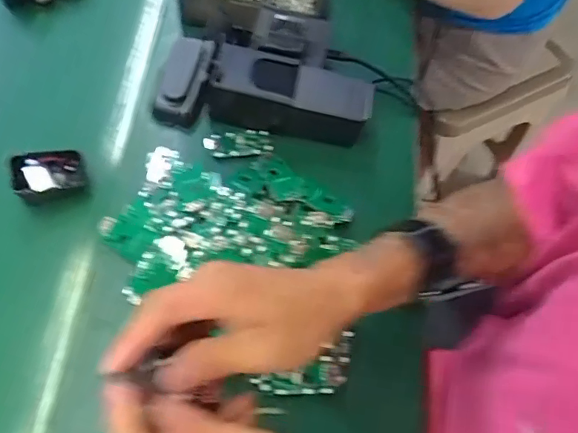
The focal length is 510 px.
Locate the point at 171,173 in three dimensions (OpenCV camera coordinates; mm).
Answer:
(-118, -43, 491)

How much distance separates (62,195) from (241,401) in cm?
29.1

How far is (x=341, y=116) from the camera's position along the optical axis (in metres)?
0.502

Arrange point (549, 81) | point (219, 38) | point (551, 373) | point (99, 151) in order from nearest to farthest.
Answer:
point (551, 373) < point (219, 38) < point (99, 151) < point (549, 81)

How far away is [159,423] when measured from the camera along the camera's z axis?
26.2 cm

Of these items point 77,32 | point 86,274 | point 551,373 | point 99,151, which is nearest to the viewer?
point 551,373

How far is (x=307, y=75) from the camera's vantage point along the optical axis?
50.8 cm

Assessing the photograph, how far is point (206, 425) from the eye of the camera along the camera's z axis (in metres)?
0.270

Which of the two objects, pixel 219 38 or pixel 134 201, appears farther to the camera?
pixel 219 38

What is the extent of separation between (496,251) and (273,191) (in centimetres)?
19.9

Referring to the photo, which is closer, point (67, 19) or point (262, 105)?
point (262, 105)

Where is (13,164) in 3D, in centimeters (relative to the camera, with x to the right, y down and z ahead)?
(-25.6, -4.8, 44.9)

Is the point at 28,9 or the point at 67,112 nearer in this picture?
the point at 28,9

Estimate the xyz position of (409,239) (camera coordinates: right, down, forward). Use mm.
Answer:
(80, 16, 359)

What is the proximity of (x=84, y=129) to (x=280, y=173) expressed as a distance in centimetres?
34.3

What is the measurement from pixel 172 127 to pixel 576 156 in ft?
1.161

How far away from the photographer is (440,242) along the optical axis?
14.64 inches

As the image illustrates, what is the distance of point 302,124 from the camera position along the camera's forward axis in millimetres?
514

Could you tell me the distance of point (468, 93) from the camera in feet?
2.790

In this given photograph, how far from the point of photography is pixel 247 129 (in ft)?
1.746

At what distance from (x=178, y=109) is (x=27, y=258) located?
41.0cm

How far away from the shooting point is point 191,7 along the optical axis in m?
0.559

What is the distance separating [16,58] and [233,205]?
0.372 metres
